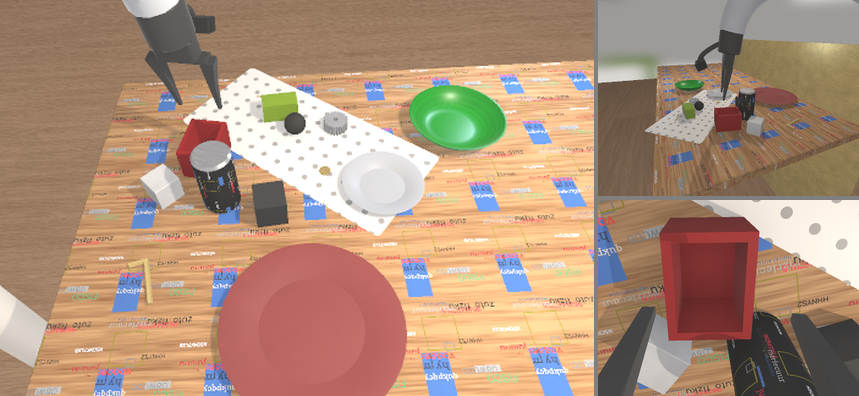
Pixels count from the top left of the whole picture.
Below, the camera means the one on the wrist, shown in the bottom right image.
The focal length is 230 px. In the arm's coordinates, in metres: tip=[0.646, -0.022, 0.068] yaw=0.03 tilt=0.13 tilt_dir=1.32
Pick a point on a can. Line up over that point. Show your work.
Can: pixel (771, 372)
Spot straight below the gripper: (712, 246)
Gap right in the image ≈ 0.045 m
Gap up in the image ≈ -0.072 m
Image right, in the arm's axes = (cos(yaw), sin(yaw)) = (cos(0.03), sin(0.03)) = (1.000, 0.030)
Image up, in the arm's axes = (-sin(yaw), cos(yaw)) = (-0.030, 1.000)
Move = gap right × image right + gap up × image up = 0.045 × (1.000, 0.030) + (-0.072) × (-0.030, 1.000) = (0.047, -0.071) m
Goal = tip + move = (0.646, -0.022) + (0.047, -0.071) = (0.693, -0.093) m
Length of the move = √(0.047² + (-0.071)²) = 0.085 m
Lined up to begin with (within 0.02 m)? 0.085 ≥ 0.02, so no
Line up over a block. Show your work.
Block: pixel (663, 358)
Spot straight below the gripper: (712, 246)
Gap right in the image ≈ -0.043 m
Gap up in the image ≈ -0.098 m
Image right, in the arm's axes = (cos(yaw), sin(yaw)) = (cos(0.03), sin(0.03)) = (1.000, 0.030)
Image up, in the arm's axes = (-sin(yaw), cos(yaw)) = (-0.030, 1.000)
Move = gap right × image right + gap up × image up = -0.043 × (1.000, 0.030) + (-0.098) × (-0.030, 1.000) = (-0.040, -0.099) m
Goal = tip + move = (0.646, -0.022) + (-0.040, -0.099) = (0.606, -0.121) m
Length of the move = √((-0.040)² + (-0.099)²) = 0.107 m
Lined up to begin with (within 0.02 m)? 0.107 ≥ 0.02, so no
